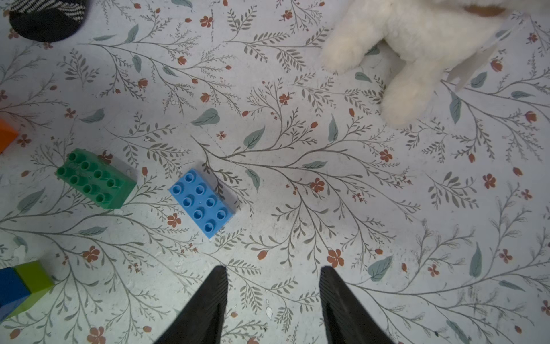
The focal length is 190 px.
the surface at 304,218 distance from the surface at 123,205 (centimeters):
20
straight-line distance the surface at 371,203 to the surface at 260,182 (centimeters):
13
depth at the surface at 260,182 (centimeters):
22
